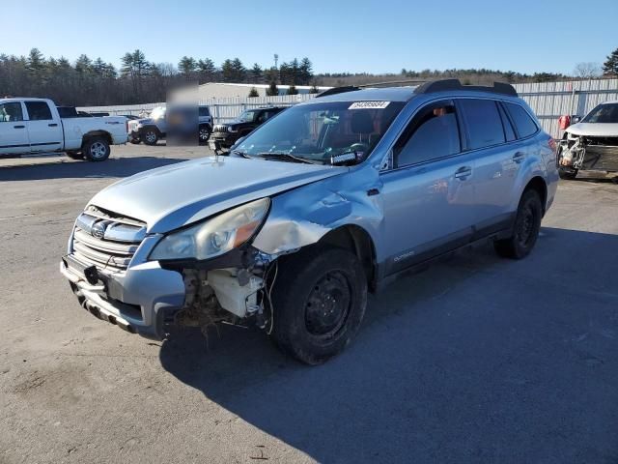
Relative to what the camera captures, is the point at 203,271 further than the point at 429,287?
No

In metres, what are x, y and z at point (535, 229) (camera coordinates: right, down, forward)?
(2.67, -0.03, 5.99)

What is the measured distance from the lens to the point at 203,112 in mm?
25891

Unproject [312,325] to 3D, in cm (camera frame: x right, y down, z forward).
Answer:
(2, 62, 340)

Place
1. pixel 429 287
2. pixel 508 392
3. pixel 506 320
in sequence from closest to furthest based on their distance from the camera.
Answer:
pixel 508 392 < pixel 506 320 < pixel 429 287

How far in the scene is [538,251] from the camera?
20.3 ft

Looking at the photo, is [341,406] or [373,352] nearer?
[341,406]

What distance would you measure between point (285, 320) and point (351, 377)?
61 centimetres

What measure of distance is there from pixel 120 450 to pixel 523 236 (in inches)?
192

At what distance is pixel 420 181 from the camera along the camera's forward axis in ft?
13.3

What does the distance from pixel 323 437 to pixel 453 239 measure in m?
2.45

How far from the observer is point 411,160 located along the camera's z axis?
406 cm

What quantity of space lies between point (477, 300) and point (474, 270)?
0.91 metres

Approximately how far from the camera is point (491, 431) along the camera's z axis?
2766 millimetres

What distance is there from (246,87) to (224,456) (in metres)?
52.8

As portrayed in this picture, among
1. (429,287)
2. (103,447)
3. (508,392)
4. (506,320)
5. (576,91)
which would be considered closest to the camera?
(103,447)

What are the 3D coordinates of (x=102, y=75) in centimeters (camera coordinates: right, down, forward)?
(-2315, -1751, 5712)

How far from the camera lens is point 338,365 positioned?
11.4ft

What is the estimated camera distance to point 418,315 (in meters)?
4.30

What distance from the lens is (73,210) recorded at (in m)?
9.00

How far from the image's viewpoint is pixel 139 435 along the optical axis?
2762mm

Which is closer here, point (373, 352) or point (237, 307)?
point (237, 307)

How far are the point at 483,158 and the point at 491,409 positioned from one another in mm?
2609
